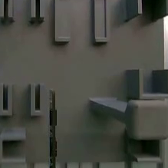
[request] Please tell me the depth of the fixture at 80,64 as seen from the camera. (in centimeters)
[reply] 36.7 centimeters
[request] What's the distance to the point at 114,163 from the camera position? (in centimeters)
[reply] 38.4 centimeters
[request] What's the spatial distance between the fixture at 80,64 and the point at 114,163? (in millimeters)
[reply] 127 millimeters
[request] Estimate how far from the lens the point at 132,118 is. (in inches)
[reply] 9.4 inches
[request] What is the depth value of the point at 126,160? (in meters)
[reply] 0.382 meters
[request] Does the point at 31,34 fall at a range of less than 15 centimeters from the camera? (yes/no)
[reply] no
